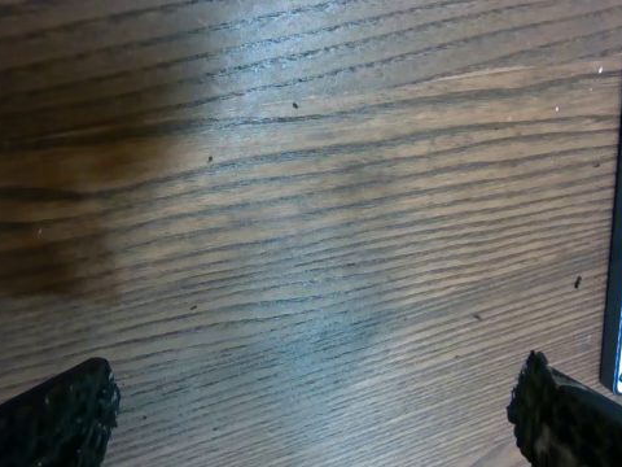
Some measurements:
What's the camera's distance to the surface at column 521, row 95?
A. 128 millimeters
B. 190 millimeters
A
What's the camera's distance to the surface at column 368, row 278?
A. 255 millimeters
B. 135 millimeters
B
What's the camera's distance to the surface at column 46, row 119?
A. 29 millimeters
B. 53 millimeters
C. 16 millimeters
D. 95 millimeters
D
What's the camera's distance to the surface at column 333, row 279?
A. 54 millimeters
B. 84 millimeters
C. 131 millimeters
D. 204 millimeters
C
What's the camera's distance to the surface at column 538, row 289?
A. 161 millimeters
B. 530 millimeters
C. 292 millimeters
A
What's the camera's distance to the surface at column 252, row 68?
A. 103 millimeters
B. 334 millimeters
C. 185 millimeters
A
